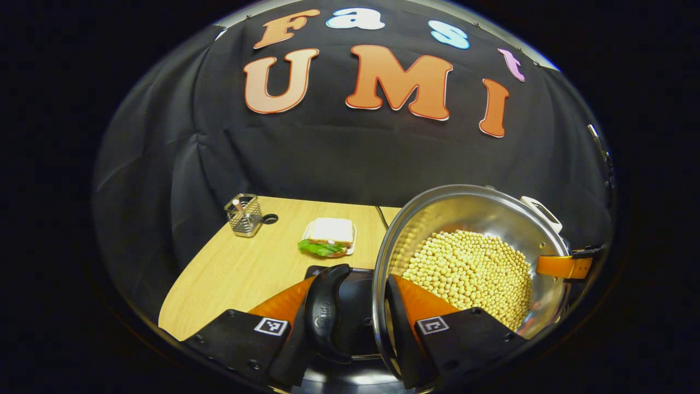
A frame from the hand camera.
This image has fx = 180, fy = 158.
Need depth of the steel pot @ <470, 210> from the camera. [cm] Roughly 18.2cm.
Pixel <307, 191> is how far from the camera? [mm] 621mm from the camera.
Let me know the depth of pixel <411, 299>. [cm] Depth: 8.4cm.
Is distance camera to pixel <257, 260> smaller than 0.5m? yep
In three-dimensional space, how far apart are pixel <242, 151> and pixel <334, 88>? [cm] Roughly 41.5cm.
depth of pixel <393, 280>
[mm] The depth is 110mm.
